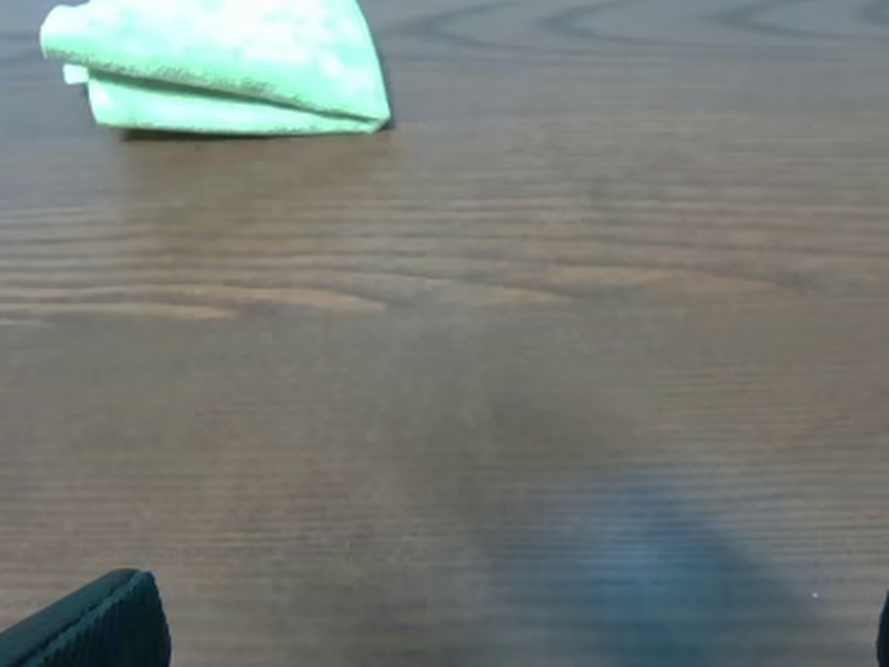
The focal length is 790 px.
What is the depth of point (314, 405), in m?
0.29
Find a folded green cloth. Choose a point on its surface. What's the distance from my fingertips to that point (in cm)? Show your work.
Where the fingertips would meet: at (501, 604), depth ≈ 9.5 cm
Folded green cloth: at (227, 51), depth ≈ 37.8 cm
Ahead = object depth - fingertip depth = 37.8 - 9.5 = 28.3 cm
Right of the fingertips ≈ -13.6 cm
Down from the fingertips ≈ -16.7 cm
Straight-line distance = √(ahead² + right² + down²) = √(28.3² + (-13.6)² + (-16.7)²) = 35.6 cm
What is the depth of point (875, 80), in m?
0.44
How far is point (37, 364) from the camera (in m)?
0.30
